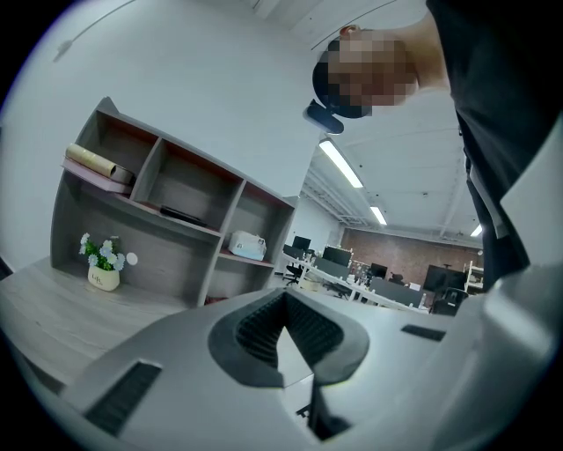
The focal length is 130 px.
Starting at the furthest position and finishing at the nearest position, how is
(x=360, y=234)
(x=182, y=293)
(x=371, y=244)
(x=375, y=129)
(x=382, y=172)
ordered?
(x=360, y=234)
(x=371, y=244)
(x=382, y=172)
(x=375, y=129)
(x=182, y=293)

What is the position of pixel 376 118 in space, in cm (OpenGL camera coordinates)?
(121.6, 136.5, -119.6)

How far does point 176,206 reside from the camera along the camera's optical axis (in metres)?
0.415

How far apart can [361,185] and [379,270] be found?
340.1 cm

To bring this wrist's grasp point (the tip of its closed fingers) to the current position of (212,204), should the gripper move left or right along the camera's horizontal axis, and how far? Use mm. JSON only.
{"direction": "left", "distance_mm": 284}

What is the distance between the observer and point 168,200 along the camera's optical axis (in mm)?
396

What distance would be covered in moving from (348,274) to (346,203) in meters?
2.665

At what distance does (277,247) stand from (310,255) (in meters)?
2.794

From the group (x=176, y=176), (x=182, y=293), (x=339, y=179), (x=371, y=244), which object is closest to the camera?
(x=176, y=176)

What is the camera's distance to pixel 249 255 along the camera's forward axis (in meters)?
0.502

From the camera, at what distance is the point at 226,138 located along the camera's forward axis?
0.475 metres

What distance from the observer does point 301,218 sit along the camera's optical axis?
14.092ft

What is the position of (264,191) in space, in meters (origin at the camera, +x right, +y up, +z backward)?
(-0.066, 0.129, -0.497)

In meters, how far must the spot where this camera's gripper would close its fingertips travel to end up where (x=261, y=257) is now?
0.435

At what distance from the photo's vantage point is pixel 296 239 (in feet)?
12.277

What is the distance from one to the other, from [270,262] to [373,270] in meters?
4.932

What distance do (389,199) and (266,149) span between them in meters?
3.785

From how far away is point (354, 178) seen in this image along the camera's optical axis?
2.120 m

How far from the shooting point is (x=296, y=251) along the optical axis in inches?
134.67

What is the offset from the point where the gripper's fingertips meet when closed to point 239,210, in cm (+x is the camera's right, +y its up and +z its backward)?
(-19.0, 11.9, -44.9)

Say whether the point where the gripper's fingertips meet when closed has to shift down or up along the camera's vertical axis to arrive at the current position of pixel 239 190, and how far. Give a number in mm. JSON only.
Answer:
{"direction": "up", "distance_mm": 171}

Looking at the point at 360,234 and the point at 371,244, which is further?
the point at 360,234

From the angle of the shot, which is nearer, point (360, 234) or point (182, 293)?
point (182, 293)

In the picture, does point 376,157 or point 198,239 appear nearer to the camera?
point 198,239

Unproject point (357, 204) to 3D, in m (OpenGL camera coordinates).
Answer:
(2.492, 0.672, -3.980)

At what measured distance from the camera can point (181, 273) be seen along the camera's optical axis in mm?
444

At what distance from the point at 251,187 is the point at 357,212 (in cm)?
502.3
